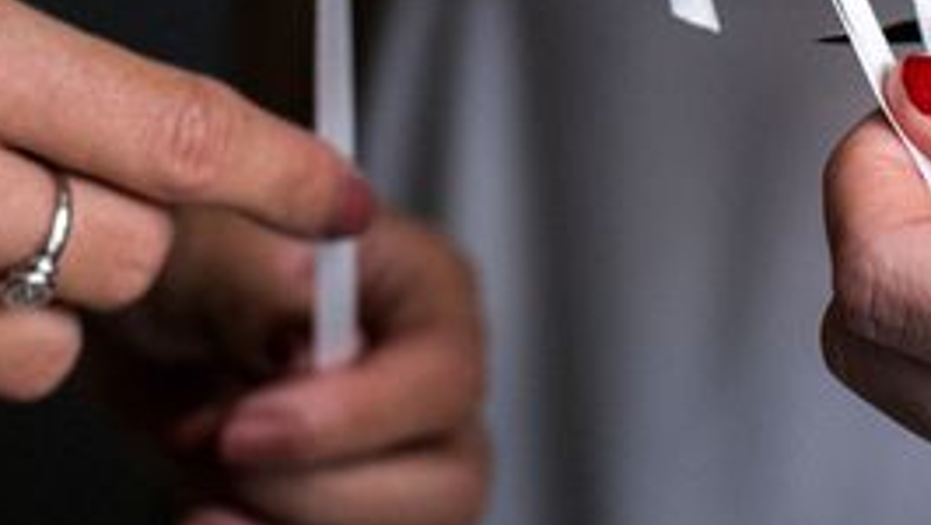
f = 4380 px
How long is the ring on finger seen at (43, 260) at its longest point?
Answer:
0.020 m
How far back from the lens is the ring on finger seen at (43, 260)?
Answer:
0.655 m
